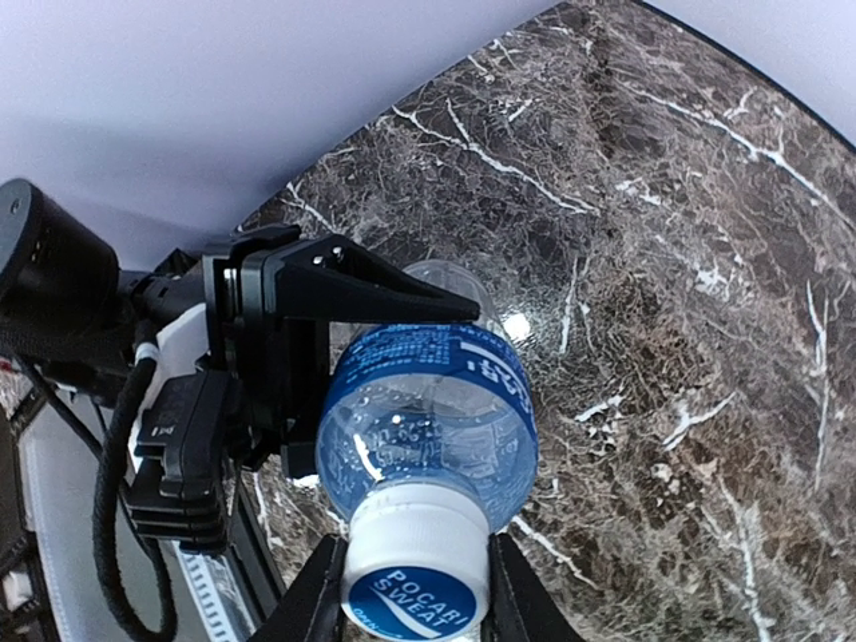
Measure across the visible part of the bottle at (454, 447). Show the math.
Real span ≈ 6.4 cm
Edges: (319, 469), (535, 435)
Span in the image = √((535 - 319)² + (469 - 435)²) = 219 px
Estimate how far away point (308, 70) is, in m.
0.486
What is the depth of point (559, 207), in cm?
39.4
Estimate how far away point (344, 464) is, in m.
0.122
